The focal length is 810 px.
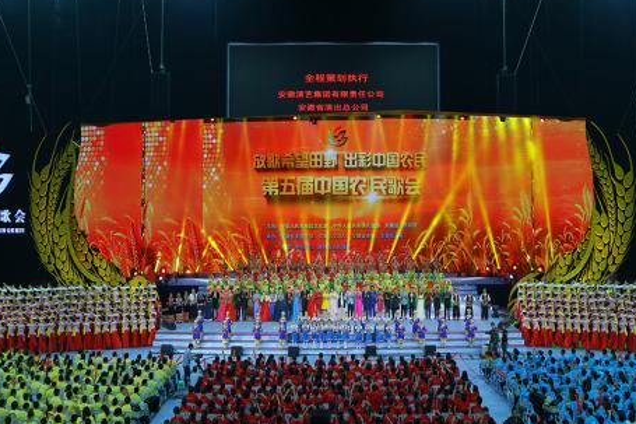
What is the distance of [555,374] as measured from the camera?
12892 millimetres

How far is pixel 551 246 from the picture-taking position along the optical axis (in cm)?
2057

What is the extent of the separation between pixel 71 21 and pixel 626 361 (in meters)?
16.6

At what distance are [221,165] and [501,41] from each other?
8202 mm

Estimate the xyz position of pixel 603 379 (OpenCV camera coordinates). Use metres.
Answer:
(4.33, 2.55, 12.19)

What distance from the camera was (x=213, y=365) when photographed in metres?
13.4

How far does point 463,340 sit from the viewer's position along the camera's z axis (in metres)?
17.9

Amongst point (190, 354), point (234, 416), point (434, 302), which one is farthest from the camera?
point (434, 302)

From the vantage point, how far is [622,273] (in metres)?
19.9

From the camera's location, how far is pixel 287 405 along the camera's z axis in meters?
10.9

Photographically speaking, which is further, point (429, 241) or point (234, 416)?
point (429, 241)

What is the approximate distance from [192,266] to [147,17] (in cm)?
683

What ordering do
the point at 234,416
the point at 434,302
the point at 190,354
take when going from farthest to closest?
the point at 434,302, the point at 190,354, the point at 234,416

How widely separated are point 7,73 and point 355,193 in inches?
401

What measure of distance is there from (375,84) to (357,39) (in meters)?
1.31

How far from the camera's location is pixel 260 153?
21745 millimetres

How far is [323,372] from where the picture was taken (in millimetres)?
12748

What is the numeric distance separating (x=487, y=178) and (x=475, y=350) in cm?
561

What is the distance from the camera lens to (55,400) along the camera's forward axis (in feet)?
36.0

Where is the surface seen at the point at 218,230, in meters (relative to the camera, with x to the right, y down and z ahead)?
(-2.65, 0.49, 21.63)

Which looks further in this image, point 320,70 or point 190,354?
point 320,70

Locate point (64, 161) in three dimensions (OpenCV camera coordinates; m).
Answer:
(-6.41, -1.28, 20.62)

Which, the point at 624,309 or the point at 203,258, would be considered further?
the point at 203,258
